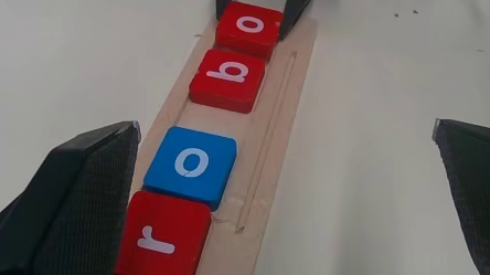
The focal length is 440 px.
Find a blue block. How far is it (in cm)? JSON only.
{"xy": [192, 165], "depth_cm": 17.7}
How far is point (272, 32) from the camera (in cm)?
23.2
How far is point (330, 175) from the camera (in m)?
0.188
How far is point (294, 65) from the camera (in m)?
0.228
